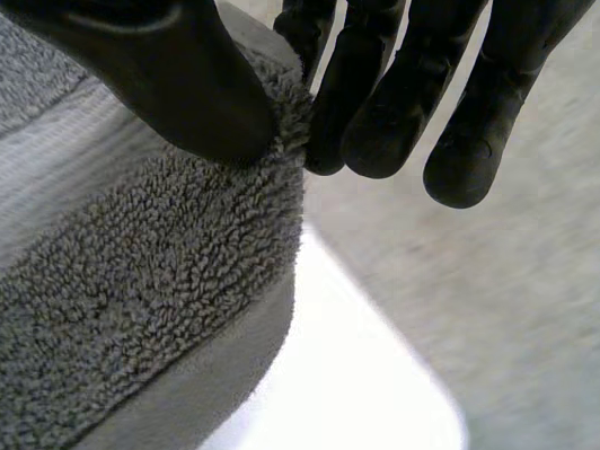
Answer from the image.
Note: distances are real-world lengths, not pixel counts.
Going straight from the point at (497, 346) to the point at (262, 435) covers 349 mm.
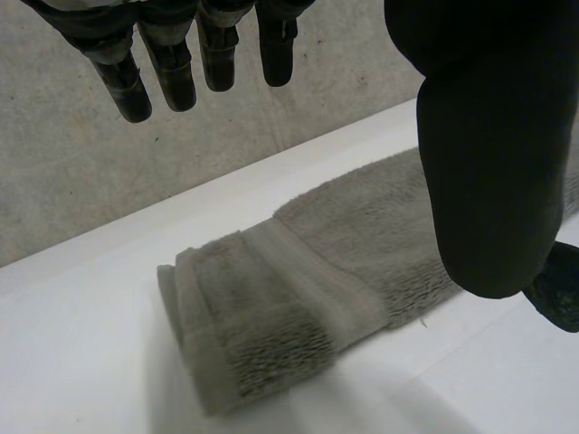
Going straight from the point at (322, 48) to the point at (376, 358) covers 596 mm.
